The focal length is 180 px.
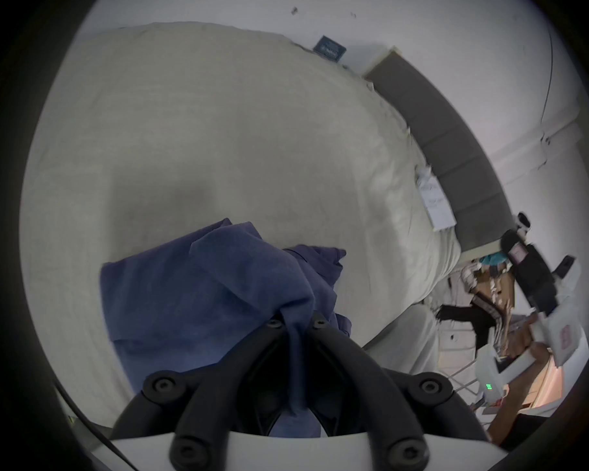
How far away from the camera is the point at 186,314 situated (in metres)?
0.137

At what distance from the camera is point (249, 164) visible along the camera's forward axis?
234 mm

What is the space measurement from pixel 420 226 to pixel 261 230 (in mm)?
476

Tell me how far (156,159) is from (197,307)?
0.178 metres

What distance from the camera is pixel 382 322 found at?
286mm

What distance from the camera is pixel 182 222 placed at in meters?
0.173

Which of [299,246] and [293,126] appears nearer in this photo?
[299,246]

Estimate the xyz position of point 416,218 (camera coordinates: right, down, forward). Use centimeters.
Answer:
(35.6, -4.9, 45.9)

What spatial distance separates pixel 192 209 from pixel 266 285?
130mm

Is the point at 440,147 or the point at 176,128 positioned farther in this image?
the point at 440,147

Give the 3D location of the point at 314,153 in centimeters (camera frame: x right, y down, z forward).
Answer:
(3.6, -14.7, 30.8)

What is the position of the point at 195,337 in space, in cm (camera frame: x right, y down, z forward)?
(-9.1, 9.4, 13.6)

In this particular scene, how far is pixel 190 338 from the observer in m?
0.134

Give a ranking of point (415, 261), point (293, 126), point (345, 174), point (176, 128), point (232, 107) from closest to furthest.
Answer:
point (176, 128), point (232, 107), point (293, 126), point (345, 174), point (415, 261)

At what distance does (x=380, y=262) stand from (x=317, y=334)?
0.917ft

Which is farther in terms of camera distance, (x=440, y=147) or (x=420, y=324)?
(x=440, y=147)

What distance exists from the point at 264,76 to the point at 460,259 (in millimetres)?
911

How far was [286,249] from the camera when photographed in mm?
222

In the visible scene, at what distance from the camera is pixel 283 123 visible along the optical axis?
29.2 cm

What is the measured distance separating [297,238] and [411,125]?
0.854 m

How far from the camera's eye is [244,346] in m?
0.071

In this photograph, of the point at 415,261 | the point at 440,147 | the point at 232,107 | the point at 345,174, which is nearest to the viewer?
the point at 232,107

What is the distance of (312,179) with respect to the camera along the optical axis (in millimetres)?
287
